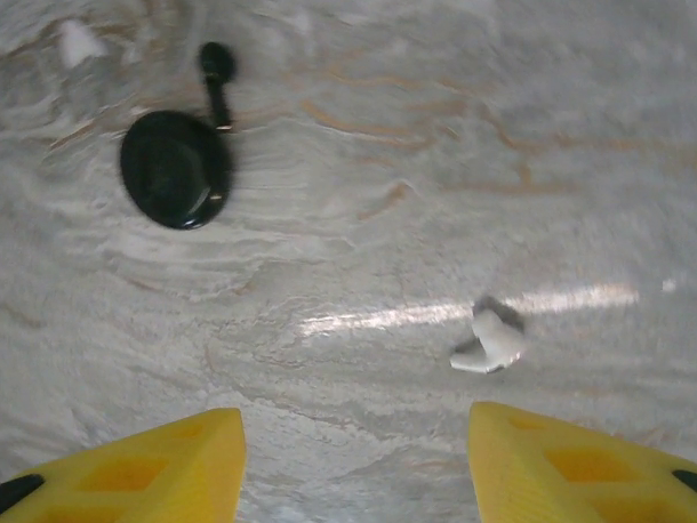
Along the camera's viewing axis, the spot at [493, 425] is 0.08 metres out.
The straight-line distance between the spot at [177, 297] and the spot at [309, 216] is 0.09 metres.
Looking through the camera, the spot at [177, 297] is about 0.23 metres away.
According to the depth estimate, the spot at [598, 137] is 0.15 metres from the camera.
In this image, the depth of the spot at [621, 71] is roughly 0.14 metres.
